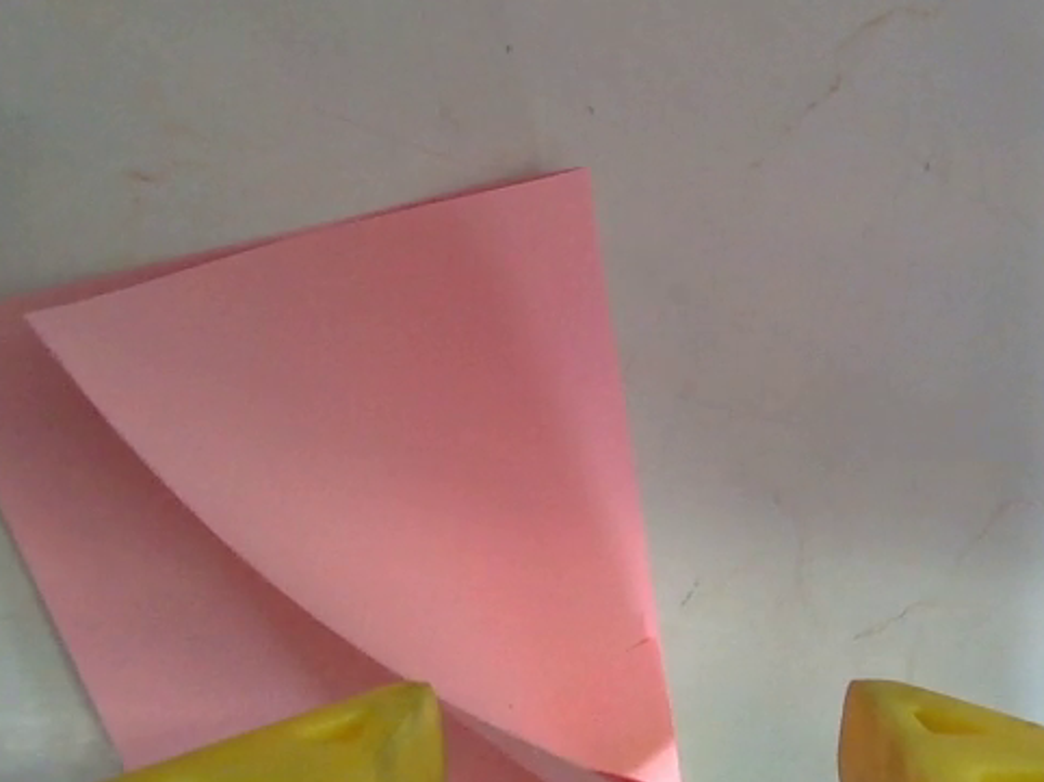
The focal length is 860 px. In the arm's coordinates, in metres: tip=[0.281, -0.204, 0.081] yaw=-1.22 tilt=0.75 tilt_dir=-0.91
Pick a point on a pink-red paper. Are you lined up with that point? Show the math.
Pink-red paper: pixel (295, 468)
Where the gripper would land, going straight down: (377, 550)
Error right in the image ≈ -0.011 m
Error up in the image ≈ 0.017 m
Image right, in the arm's axes = (cos(yaw), sin(yaw)) = (cos(-1.22), sin(-1.22)) = (0.344, -0.939)
Image up, in the arm's axes = (-sin(yaw), cos(yaw)) = (0.939, 0.344)
Move = error right × image right + error up × image up = -0.011 × (0.344, -0.939) + 0.017 × (0.939, 0.344) = (0.012, 0.016) m
Goal = tip + move = (0.281, -0.204) + (0.012, 0.016) = (0.293, -0.188) m
Distance to move = √(0.012² + 0.016²) = 0.02000 m
Lined up (within 0.02 m)? 0.02000 ≥ 0.02, so no
